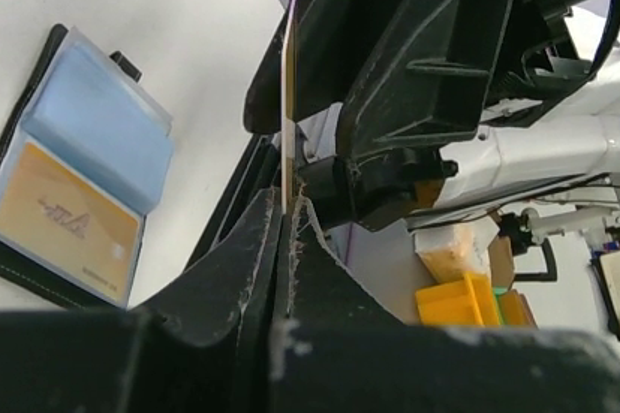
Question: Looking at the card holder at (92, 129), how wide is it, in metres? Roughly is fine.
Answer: 0.10

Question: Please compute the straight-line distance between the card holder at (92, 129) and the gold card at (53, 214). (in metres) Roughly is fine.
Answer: 0.06

